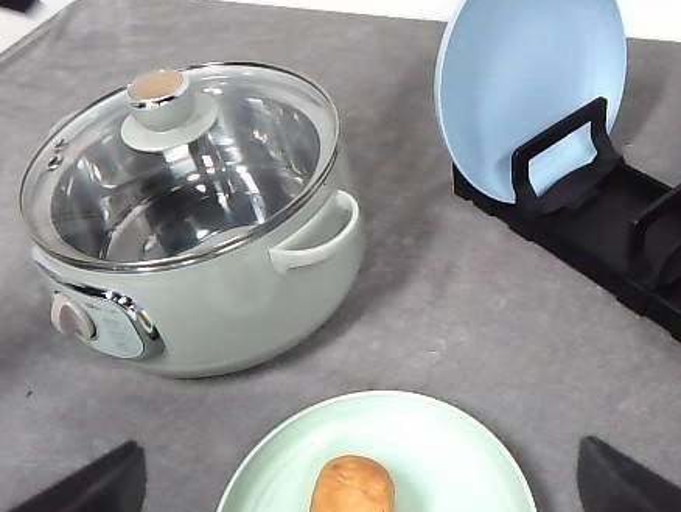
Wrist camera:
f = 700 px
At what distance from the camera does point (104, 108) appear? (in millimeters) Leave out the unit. 563
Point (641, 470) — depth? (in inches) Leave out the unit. 4.4
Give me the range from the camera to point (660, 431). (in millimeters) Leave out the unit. 458
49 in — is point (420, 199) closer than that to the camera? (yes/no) yes
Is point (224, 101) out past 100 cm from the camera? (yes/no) no
